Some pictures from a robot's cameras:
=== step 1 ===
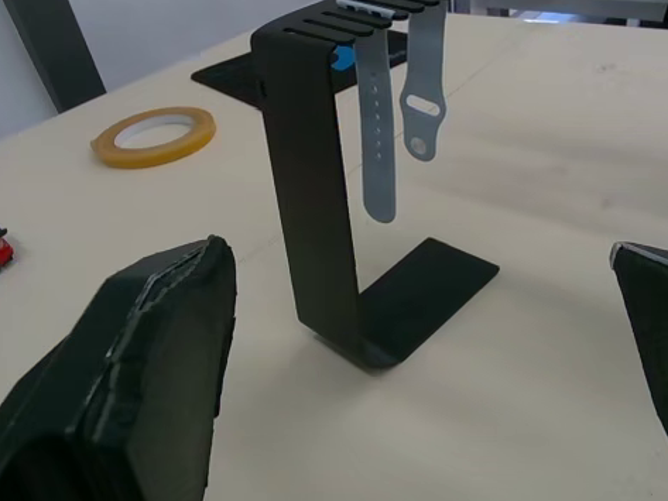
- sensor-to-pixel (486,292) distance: 311 millimeters
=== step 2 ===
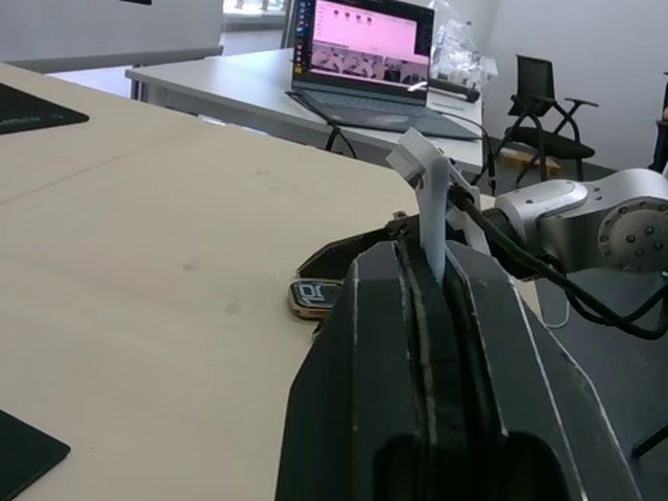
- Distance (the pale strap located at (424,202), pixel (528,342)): 28 millimeters
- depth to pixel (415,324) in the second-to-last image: 296 millimeters
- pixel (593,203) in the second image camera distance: 321 millimeters
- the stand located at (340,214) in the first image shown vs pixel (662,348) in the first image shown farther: the stand located at (340,214) in the first image shown
